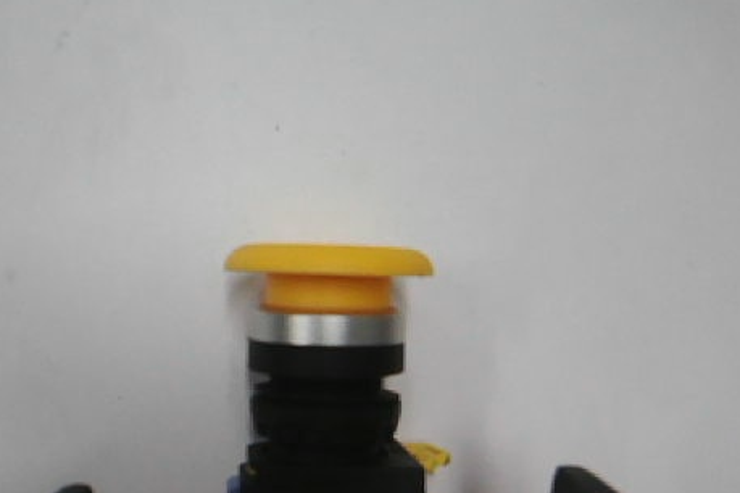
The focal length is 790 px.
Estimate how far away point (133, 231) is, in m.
0.151
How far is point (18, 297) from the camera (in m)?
0.149
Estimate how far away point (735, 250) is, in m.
0.168
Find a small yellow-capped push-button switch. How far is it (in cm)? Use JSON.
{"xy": [311, 276], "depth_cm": 12.9}
